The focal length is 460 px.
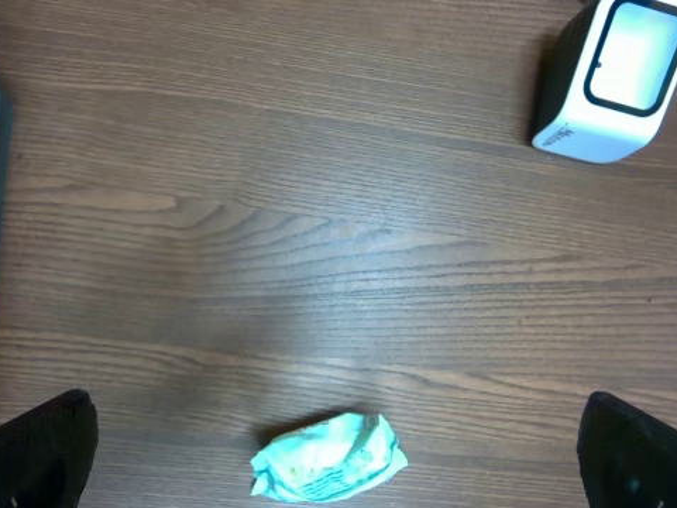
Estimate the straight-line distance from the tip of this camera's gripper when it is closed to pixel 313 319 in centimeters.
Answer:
30.2

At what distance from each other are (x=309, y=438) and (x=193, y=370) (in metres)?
0.111

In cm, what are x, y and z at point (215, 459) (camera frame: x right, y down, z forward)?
(-10.2, 17.0, 37.6)

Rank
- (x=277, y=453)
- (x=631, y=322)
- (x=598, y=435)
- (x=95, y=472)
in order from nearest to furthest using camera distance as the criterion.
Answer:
(x=598, y=435) → (x=277, y=453) → (x=95, y=472) → (x=631, y=322)

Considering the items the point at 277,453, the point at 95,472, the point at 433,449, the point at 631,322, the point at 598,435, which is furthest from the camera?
the point at 631,322

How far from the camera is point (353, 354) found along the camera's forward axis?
1.308 ft

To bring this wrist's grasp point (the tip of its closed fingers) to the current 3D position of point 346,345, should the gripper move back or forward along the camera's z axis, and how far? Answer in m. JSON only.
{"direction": "forward", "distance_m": 0.303}

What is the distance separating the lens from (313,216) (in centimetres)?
40.1

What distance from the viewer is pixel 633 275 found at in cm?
44.5

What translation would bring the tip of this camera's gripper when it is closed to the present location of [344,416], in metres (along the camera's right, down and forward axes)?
(0.007, 0.097, 0.272)

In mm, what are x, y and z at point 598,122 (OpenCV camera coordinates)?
(215, -109, 381)

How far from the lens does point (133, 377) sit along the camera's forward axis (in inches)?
14.58

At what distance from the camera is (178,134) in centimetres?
38.8

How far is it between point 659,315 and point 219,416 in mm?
424

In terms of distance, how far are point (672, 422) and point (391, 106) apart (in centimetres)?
40.4

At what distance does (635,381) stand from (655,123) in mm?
238

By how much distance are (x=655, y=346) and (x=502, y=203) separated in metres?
0.206

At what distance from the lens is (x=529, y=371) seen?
1.386 ft

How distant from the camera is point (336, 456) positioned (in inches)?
13.80

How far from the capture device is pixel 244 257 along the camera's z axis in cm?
39.0

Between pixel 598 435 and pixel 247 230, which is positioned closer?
pixel 598 435

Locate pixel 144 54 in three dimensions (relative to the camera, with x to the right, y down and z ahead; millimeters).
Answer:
(-166, -171, 389)

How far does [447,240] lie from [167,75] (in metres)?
0.286

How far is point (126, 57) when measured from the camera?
386mm

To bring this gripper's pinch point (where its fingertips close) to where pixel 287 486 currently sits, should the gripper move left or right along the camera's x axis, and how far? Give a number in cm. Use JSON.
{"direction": "left", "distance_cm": 3.6}

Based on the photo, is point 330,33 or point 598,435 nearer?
point 598,435

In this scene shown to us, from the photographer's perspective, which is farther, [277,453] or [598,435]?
[277,453]
